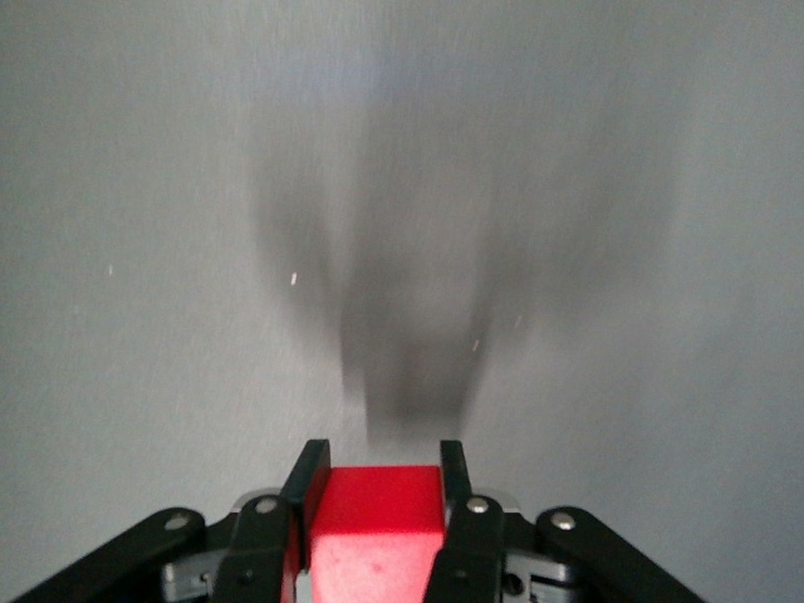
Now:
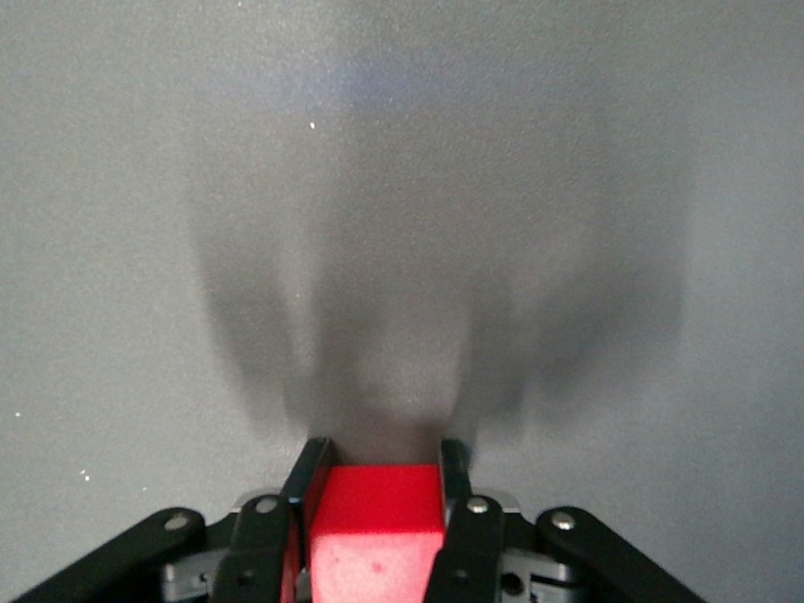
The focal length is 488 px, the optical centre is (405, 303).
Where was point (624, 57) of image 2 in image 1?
[668, 427]
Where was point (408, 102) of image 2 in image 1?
[524, 441]
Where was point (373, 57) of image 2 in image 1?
[506, 413]
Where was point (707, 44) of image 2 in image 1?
[721, 425]
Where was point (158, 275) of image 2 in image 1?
hidden
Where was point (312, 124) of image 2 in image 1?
hidden
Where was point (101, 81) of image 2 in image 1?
[317, 410]
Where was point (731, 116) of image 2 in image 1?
[730, 464]
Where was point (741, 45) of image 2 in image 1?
[742, 427]
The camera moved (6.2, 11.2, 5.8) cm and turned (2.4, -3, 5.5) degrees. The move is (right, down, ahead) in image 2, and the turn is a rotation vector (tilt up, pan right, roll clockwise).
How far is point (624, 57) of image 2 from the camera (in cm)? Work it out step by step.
Match in image 1: (668, 427)
Lens distortion: small
Corrected for the turn = (668, 427) rotated by (-2.4, 3, -5.5) degrees = (717, 425)
Shift in y = 425 - 57 = 368 px
Pixels from centre = 425 - 303 = 122 px
Depth = (focal length × move down - pixels from centre × move ahead) / shift = (488 × 11.2 - 122 × 5.8) / 368 = (5465.6 - 707.6) / 368 = 4758 / 368 = 12.9 cm
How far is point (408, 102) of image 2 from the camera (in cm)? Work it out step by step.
Match in image 1: (524, 441)
Lens distortion: small
Corrected for the turn = (524, 441) rotated by (-2.4, 3, -5.5) degrees = (567, 452)
Shift in y = 452 - 102 = 350 px
Pixels from centre = 452 - 303 = 149 px
Depth = (focal length × move down - pixels from centre × move ahead) / shift = (488 × 11.2 - 149 × 5.8) / 350 = (5465.6 - 864.2) / 350 = 4601.4 / 350 = 13.1 cm
